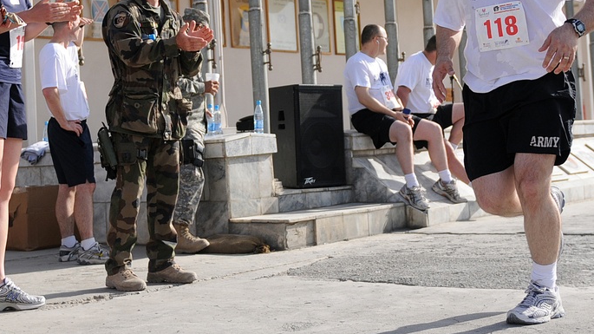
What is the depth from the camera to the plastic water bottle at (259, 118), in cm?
761.7
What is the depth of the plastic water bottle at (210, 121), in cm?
752.7
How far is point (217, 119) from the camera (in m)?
7.68
